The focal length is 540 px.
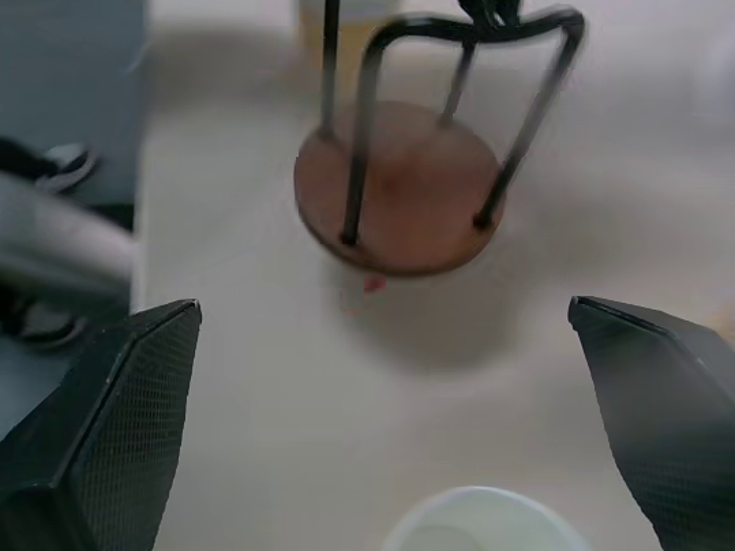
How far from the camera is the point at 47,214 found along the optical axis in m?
0.478

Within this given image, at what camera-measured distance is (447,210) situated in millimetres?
253

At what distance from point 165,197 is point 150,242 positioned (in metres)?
0.032

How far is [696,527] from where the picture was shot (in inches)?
2.85

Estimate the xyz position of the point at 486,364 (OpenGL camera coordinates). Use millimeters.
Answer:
(63, -47, -291)

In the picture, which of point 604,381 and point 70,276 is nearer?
point 604,381

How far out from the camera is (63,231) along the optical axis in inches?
19.09

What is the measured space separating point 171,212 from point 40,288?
255mm

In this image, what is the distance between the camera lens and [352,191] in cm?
22.9

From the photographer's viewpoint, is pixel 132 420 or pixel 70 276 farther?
pixel 70 276

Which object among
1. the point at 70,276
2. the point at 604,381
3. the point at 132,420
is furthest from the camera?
the point at 70,276

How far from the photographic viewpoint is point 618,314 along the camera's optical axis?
9.0cm

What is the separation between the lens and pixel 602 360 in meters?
0.095

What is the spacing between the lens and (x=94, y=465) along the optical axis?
6.0 cm

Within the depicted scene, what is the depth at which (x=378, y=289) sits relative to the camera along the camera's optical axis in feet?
1.000

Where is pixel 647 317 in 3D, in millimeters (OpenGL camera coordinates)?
(43, -6, -85)

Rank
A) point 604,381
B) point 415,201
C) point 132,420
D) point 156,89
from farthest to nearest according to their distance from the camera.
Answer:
1. point 156,89
2. point 415,201
3. point 604,381
4. point 132,420

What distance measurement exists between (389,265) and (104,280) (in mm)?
381

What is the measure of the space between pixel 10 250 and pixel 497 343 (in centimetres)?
40.6

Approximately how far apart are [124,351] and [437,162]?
0.215 m

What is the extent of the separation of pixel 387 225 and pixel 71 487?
0.654ft

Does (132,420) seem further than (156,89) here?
No

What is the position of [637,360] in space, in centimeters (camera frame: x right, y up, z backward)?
(4.1, -1.3, -8.4)
